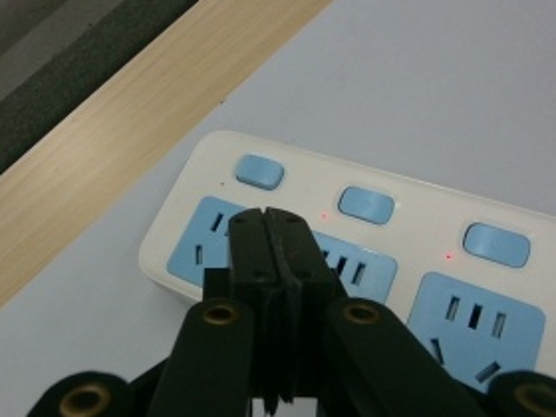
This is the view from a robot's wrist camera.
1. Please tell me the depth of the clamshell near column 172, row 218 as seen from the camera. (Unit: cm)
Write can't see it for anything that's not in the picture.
can't see it
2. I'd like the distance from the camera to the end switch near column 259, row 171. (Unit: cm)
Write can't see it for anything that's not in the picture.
16.8
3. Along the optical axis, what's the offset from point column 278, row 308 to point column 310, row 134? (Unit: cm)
13.0
